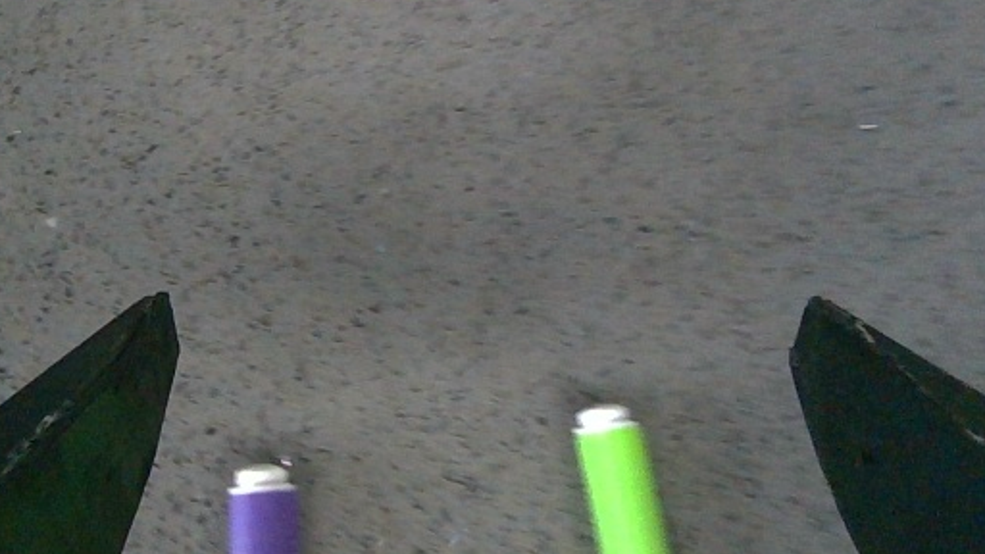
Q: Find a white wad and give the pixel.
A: The camera can't see the white wad from here.
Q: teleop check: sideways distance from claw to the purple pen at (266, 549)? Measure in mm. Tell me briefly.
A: 42 mm left, roughly.
